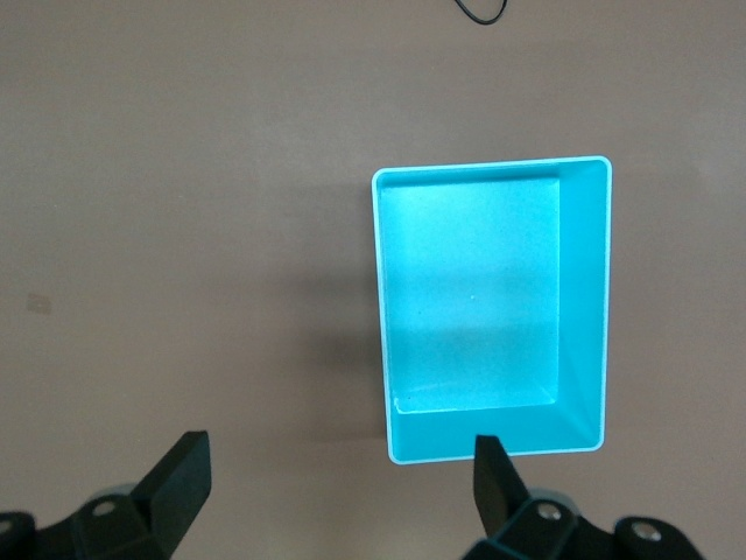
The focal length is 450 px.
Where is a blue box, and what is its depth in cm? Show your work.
Location: (493, 250)
Opposite edges: (381, 317), (608, 303)
Span in pixels = sqrt((608 - 381)^2 + (317 - 303)^2) = 227 px
Actual span: about 25.9 cm
Distance = focal length * actual span / span in pixels = 450 * 25.9 / 227 = 51.3 cm
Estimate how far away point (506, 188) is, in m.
0.544
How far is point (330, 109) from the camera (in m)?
0.527
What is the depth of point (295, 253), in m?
0.555
